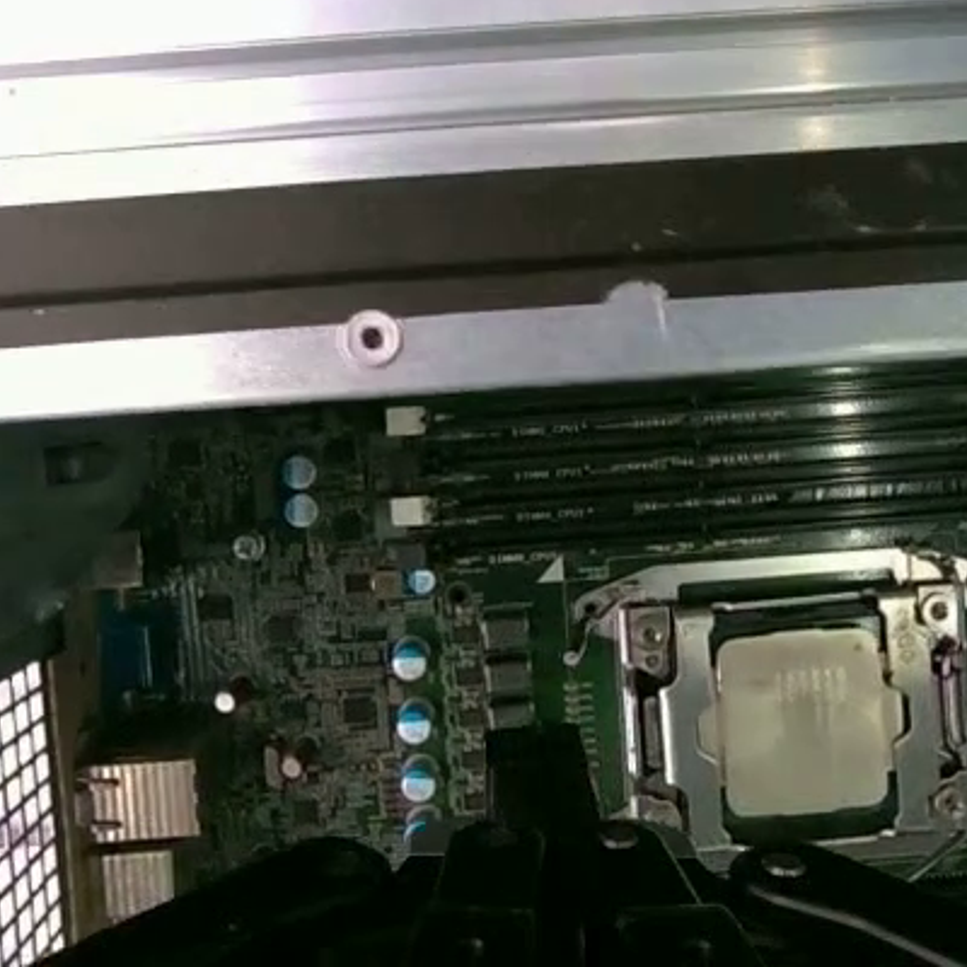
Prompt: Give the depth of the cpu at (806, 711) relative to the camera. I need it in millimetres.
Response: approximately 224 millimetres

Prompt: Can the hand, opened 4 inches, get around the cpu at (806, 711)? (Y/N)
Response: Y

